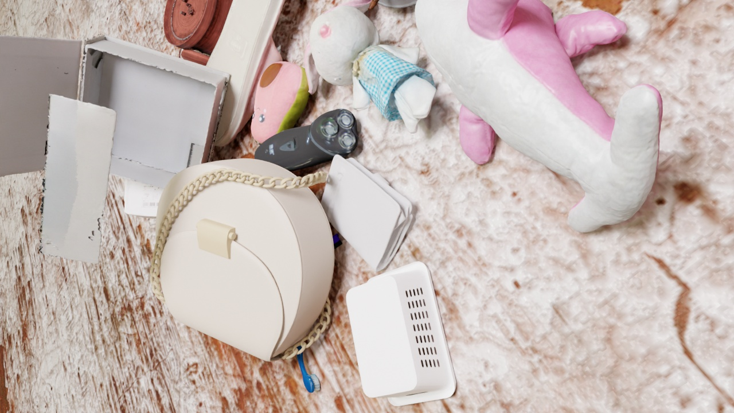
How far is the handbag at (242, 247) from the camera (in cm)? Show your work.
Edges: (256, 159), (256, 357)
Physical size ≈ 22.3 cm
Size in the image = 357 - 159 = 198 px
Focal length ≈ 530 px
Distance from the camera = focal length × physical size / size in the image = 530 × 22.3 / 198 = 59.7 cm
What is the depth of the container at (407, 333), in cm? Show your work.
Edges: (383, 273), (414, 404)
Physical size ≈ 12.8 cm
Size in the image = √((414 - 383)² + (404 - 273)²) = 135 px
Distance from the camera = focal length × physical size / size in the image = 530 × 12.8 / 135 = 50.3 cm
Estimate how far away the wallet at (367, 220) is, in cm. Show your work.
Edges: (327, 174), (403, 240)
Physical size ≈ 10.7 cm
Size in the image = √((403 - 327)² + (240 - 174)²) = 101 px
Distance from the camera = focal length × physical size / size in the image = 530 × 10.7 / 101 = 56.1 cm
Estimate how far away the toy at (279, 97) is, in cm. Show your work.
Edges: (273, 63), (260, 143)
Physical size ≈ 10.2 cm
Size in the image = √((273 - 260)² + (143 - 63)²) = 81 px
Distance from the camera = focal length × physical size / size in the image = 530 × 10.2 / 81 = 66.7 cm
